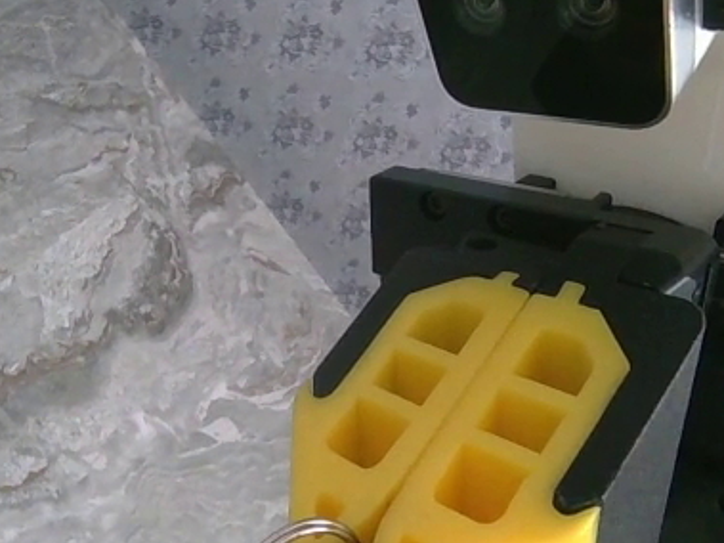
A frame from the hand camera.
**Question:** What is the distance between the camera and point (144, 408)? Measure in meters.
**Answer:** 0.496 meters.

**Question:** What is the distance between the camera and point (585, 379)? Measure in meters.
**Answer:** 0.114 meters.

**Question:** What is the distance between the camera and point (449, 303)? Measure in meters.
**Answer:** 0.127 meters.

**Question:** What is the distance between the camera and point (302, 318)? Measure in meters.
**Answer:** 0.676 meters.

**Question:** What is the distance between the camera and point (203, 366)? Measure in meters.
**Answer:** 0.556 meters.

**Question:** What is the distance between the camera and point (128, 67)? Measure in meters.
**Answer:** 0.662 meters.

